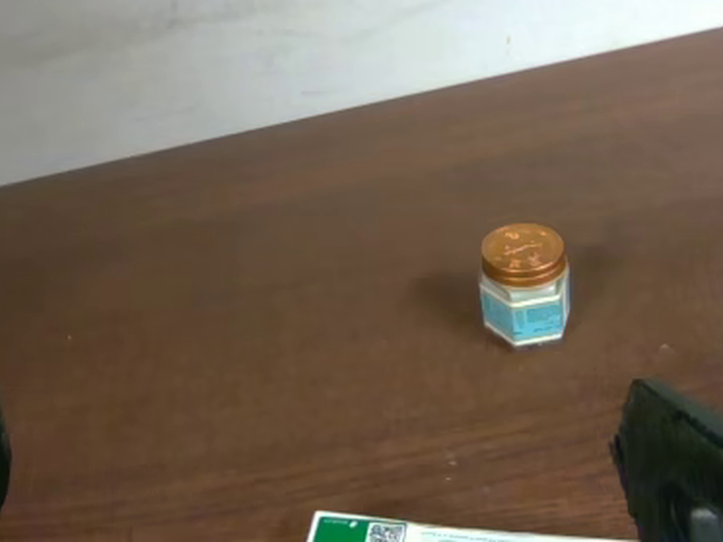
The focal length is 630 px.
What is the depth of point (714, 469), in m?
0.073
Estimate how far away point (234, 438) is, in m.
0.313
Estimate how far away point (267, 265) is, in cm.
43.3
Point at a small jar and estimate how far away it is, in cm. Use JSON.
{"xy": [525, 307], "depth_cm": 30.3}
